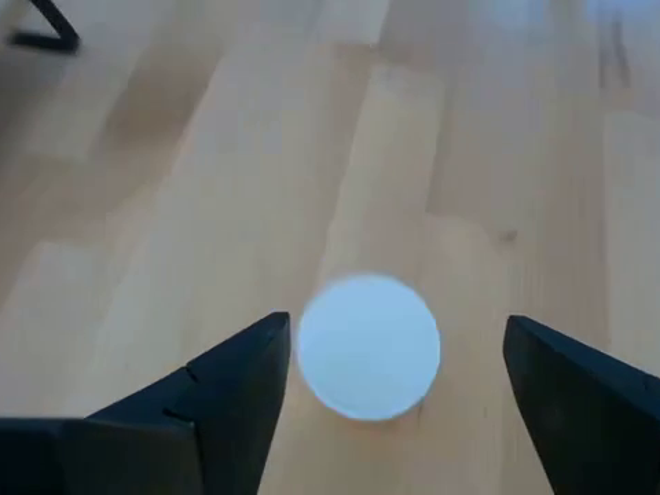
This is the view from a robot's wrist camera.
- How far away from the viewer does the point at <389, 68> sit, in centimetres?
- 27.5 cm.
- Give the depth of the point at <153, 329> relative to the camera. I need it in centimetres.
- Roughly 20.9 cm.
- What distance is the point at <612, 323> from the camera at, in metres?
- I'd say 0.207 m.
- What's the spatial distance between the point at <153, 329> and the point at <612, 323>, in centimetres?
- Around 21.9 cm.
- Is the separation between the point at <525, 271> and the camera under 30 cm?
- Yes
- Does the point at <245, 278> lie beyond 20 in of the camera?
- No
